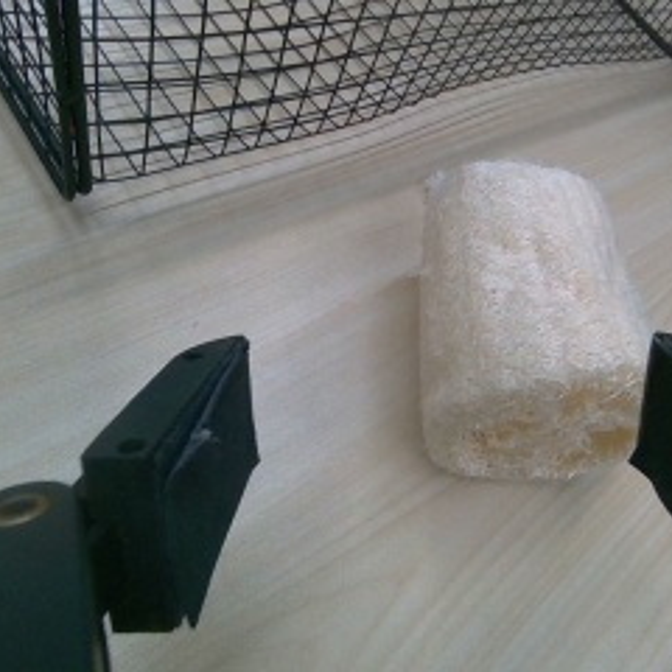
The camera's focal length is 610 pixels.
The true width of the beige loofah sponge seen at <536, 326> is 5.7 centimetres.
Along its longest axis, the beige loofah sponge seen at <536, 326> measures 9.1 centimetres.
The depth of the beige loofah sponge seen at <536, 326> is 14.4 centimetres.
